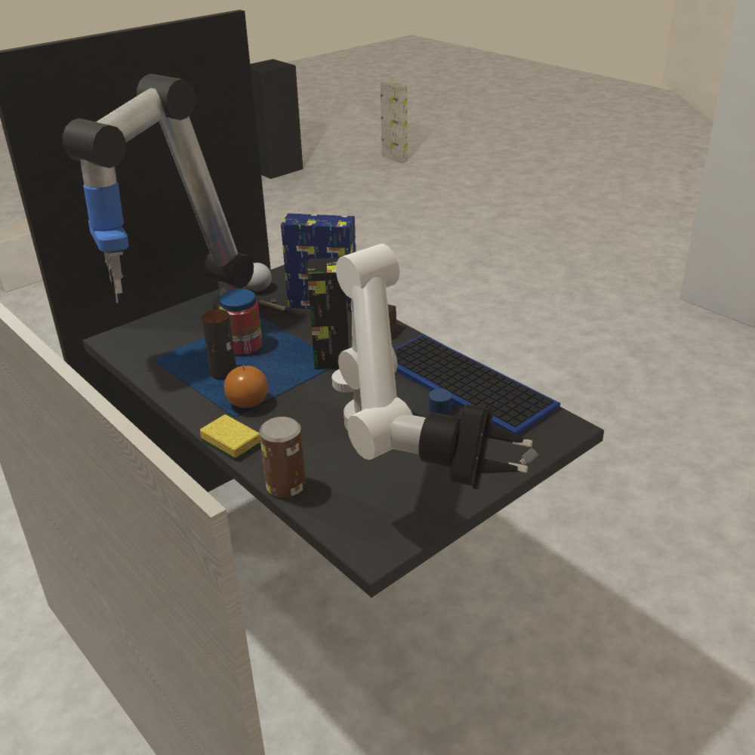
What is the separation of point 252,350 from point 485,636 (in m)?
0.858

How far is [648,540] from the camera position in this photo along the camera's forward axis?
2.235 meters

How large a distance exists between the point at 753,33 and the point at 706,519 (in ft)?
5.171

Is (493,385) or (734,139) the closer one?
(493,385)

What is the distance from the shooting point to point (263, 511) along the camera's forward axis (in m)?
2.363

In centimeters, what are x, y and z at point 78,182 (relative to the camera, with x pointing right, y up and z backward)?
(-63.4, 41.3, -181.4)

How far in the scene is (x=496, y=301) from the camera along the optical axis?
3.345m

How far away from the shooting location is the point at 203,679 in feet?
4.074

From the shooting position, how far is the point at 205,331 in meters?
1.649

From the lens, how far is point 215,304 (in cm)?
189.4

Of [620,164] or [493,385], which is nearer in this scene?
[493,385]

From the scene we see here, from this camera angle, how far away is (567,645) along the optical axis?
6.431ft

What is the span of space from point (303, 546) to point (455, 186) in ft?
8.671

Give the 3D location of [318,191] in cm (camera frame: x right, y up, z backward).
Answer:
(-29.8, 94.9, -437.1)

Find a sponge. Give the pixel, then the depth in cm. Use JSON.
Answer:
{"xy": [230, 437], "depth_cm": 150.2}

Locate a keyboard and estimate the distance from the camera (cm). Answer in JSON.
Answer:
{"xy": [473, 383], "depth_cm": 164.3}

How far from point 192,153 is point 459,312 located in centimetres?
177.5

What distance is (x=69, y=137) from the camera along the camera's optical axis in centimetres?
146.4

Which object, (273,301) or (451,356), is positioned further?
(273,301)
